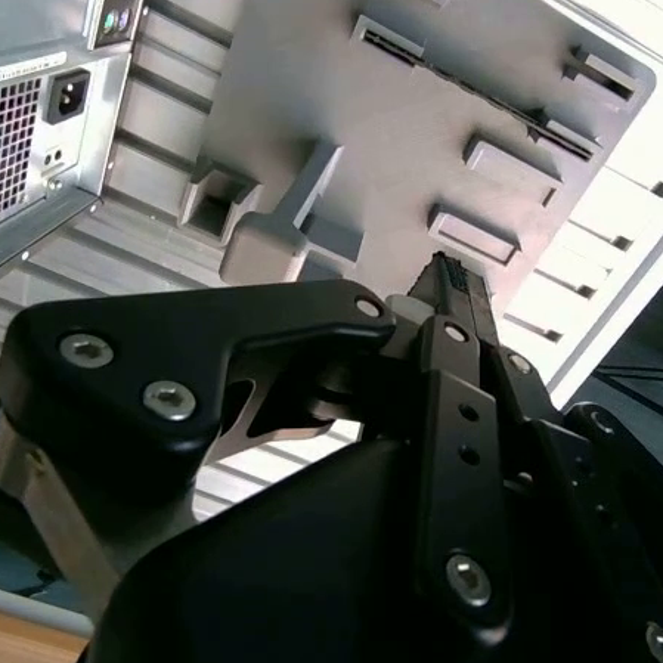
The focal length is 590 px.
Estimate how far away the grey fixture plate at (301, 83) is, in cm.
33.0
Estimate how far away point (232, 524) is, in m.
0.07
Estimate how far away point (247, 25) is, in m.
0.31
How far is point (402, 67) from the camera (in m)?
0.32
